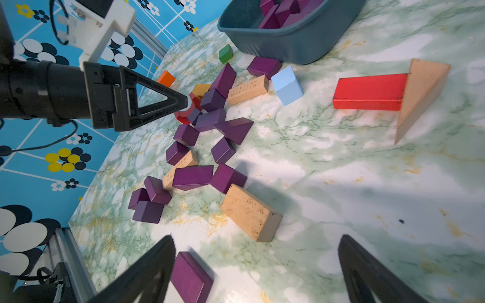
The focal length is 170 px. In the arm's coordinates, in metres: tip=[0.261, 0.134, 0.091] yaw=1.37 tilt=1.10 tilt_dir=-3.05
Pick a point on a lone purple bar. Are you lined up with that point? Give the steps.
Lone purple bar: pixel (190, 277)
Where the gripper would land if it went straight down: (297, 251)
Error right in the picture ~ -0.121 m
Error up in the picture ~ -0.023 m
Picture right, in the arm's axes = (cos(yaw), sin(yaw)) = (cos(1.37), sin(1.37)) = (0.199, 0.980)
Picture up, in the arm's axes = (-sin(yaw), cos(yaw)) = (-0.980, 0.199)
Move = error right * picture right + error up * picture up = -0.121 * (0.199, 0.980) + (-0.023) * (-0.980, 0.199) = (-0.002, -0.123) m
Goal = tip + move = (0.261, 0.134) + (-0.002, -0.123) = (0.259, 0.011) m
Distance to move = sqrt((-0.002)**2 + (-0.123)**2) = 0.123 m
Lined up (within 0.02 m)? 0.123 >= 0.02, so no
